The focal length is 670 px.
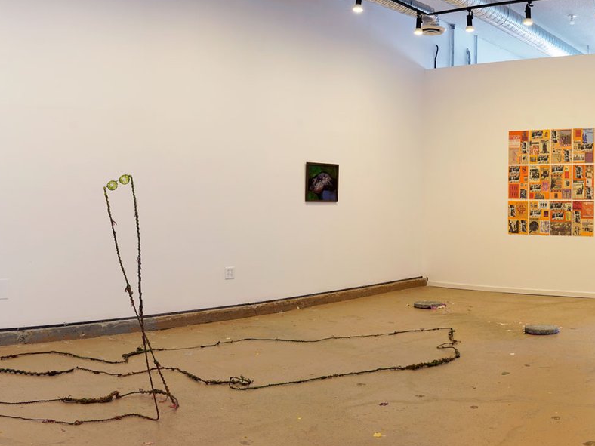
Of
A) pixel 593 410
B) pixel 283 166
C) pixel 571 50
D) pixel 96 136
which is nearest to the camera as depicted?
pixel 593 410

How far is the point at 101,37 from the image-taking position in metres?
5.80

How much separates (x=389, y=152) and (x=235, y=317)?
10.3 feet

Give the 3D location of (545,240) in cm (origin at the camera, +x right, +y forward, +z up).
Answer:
(304, 824, -21)

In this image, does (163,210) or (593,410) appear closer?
(593,410)

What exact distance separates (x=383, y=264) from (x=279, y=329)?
2.61 m

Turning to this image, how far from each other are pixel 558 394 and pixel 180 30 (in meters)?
4.46

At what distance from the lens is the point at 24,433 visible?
3486 millimetres

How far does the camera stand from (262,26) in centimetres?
689

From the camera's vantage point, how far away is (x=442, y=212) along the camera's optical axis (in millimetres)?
8872

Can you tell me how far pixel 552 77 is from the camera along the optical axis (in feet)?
26.9

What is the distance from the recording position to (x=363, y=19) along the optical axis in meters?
8.02

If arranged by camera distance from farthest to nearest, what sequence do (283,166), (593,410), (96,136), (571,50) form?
(571,50) → (283,166) → (96,136) → (593,410)

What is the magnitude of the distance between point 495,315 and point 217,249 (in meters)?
2.92

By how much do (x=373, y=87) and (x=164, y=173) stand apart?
316cm

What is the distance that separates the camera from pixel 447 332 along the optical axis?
6.08 metres

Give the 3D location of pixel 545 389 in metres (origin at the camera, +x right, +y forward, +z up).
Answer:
(1.60, 4.33, -1.07)

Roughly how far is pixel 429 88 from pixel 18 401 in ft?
21.8

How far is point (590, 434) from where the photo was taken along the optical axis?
3.51 metres

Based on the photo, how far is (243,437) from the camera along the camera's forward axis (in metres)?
3.47

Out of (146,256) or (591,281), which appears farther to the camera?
(591,281)

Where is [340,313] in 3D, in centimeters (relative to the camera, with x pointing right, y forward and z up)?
(46, 706, -95)
